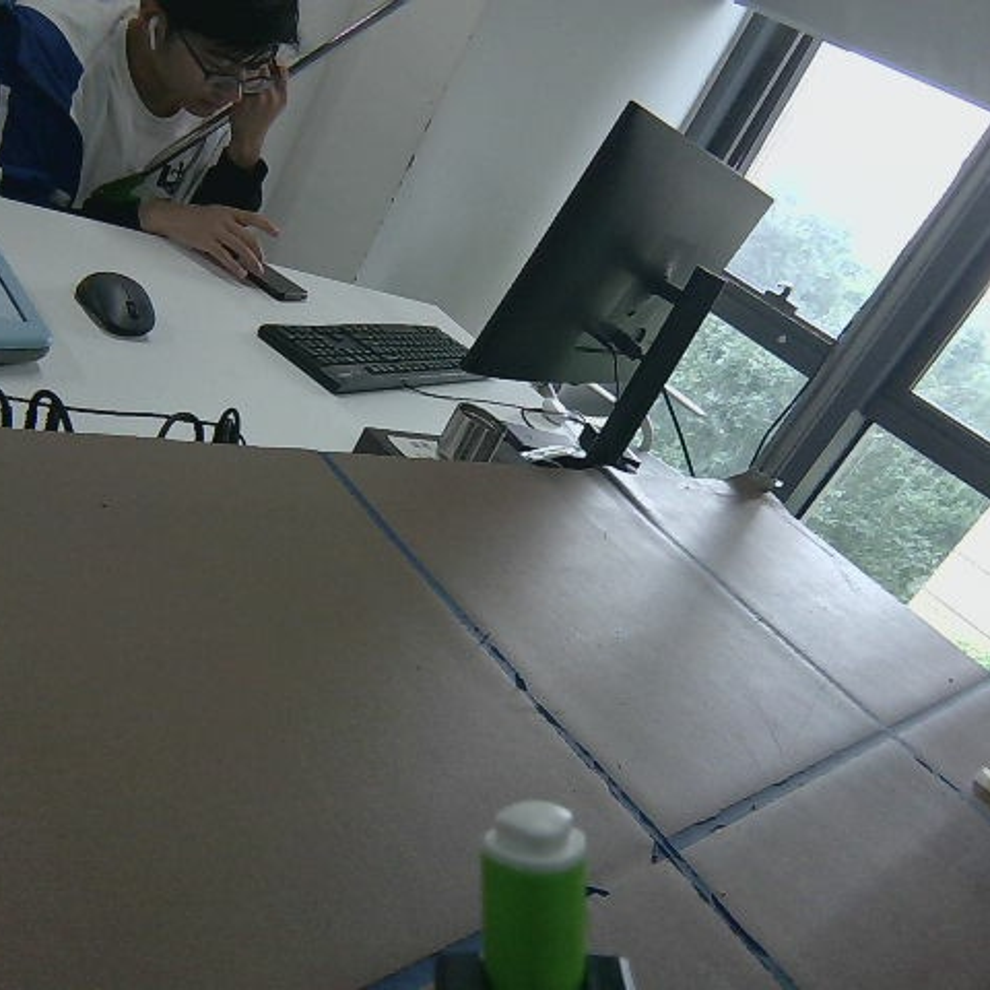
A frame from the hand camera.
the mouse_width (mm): 88
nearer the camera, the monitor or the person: monitor
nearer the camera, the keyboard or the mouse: mouse
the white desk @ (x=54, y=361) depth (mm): 894
